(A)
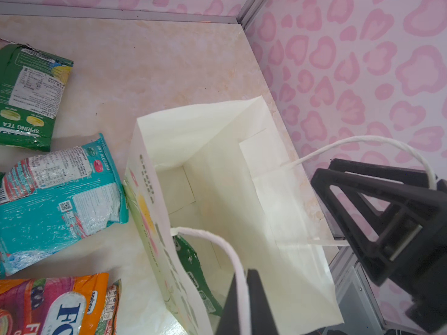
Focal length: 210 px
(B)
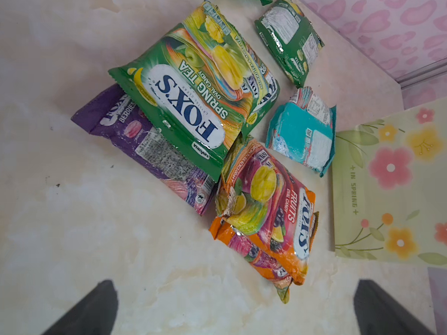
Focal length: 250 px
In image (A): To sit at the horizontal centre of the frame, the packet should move right.
